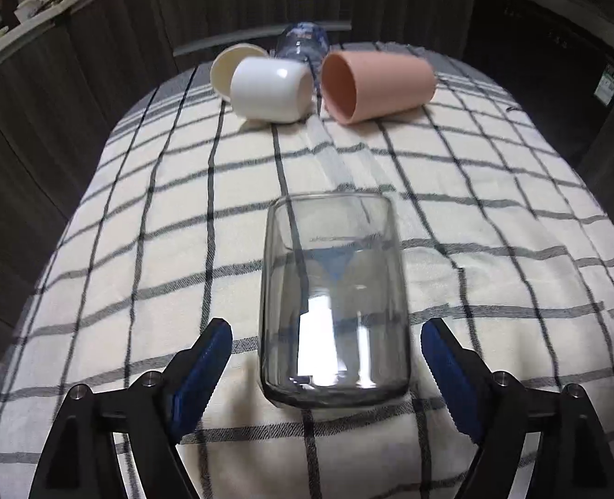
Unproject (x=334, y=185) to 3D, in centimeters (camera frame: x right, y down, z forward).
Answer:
(2.1, -5.0, 21.6)

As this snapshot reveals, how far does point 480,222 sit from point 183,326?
0.224m

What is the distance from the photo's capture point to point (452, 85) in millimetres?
313

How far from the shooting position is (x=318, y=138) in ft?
0.811

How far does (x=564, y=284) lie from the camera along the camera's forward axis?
0.484 ft

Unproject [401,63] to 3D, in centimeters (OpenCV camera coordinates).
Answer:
(8.9, -18.2, 22.2)

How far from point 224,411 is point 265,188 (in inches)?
6.47

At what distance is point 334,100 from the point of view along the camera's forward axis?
0.269 m

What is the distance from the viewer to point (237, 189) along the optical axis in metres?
0.224

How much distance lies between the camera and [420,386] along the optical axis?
13.3 centimetres

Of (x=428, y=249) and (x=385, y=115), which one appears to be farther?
(x=385, y=115)

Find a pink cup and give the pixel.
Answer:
(375, 86)

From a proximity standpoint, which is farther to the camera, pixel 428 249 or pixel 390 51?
pixel 390 51

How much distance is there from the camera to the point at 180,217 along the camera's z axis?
0.696 ft

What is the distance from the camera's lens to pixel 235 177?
23.2cm

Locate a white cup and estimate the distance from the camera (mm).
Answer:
(272, 90), 227 mm

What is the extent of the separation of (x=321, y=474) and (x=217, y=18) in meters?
1.030

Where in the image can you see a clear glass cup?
(334, 302)

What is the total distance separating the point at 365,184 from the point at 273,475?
209mm

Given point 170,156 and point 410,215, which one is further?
point 170,156
